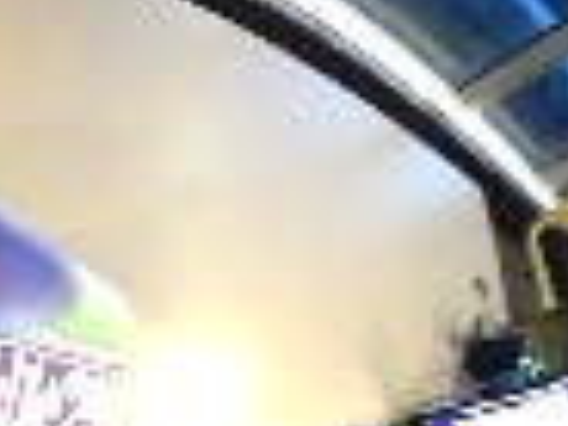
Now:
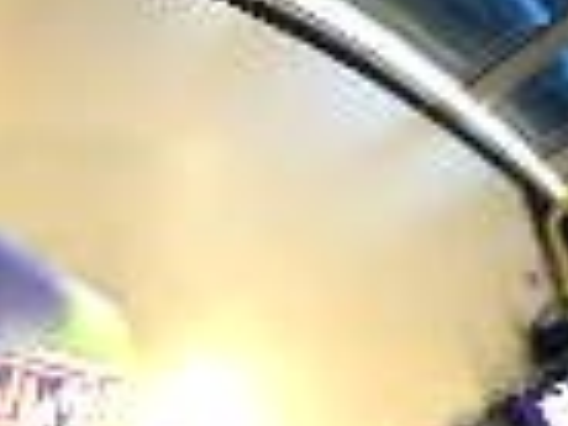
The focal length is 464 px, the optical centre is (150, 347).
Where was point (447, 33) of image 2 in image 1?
[446, 37]
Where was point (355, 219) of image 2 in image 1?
[235, 200]
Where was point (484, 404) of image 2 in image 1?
[386, 420]
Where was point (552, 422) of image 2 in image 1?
out of view
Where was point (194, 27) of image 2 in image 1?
out of view
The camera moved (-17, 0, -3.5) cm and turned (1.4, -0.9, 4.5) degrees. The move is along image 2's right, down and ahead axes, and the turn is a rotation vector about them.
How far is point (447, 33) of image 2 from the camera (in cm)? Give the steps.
Match in image 1: (446, 37)
Lens distortion: too large to triangulate
Estimated depth ≈ 179.1 cm
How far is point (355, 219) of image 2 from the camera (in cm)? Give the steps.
Match in image 1: (235, 200)
Lens distortion: too large to triangulate
Estimated depth ≈ 55.6 cm
